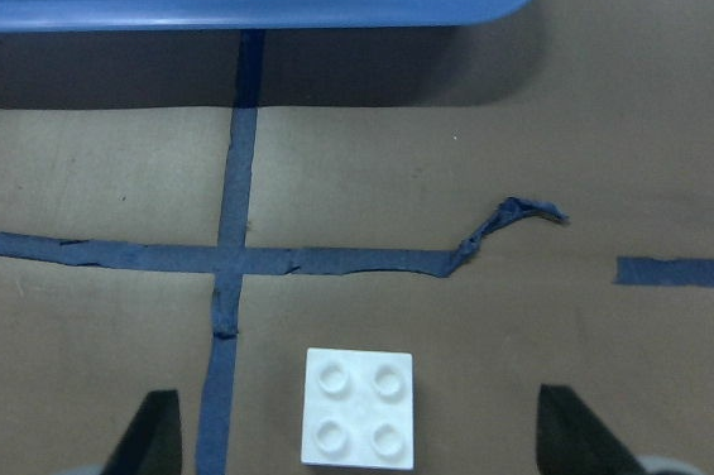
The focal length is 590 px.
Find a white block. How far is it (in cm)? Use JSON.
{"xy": [358, 392], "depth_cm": 17.2}
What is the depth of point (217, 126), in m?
0.231
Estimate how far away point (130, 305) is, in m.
0.205
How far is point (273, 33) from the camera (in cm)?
24.7
